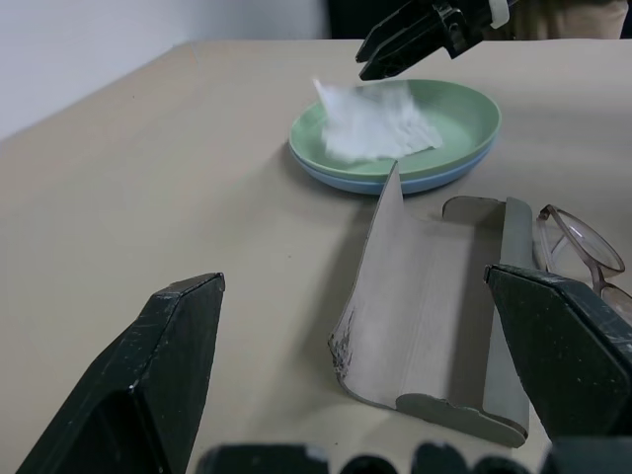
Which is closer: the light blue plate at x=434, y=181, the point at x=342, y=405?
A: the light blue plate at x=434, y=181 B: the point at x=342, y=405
B
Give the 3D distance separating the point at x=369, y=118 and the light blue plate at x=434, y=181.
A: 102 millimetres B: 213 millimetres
A
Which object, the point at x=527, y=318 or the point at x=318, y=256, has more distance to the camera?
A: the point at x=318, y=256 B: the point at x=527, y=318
A
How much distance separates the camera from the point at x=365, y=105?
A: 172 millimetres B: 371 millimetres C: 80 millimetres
B
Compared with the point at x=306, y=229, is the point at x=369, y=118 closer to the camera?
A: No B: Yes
A
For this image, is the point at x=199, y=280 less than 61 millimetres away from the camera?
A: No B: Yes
A
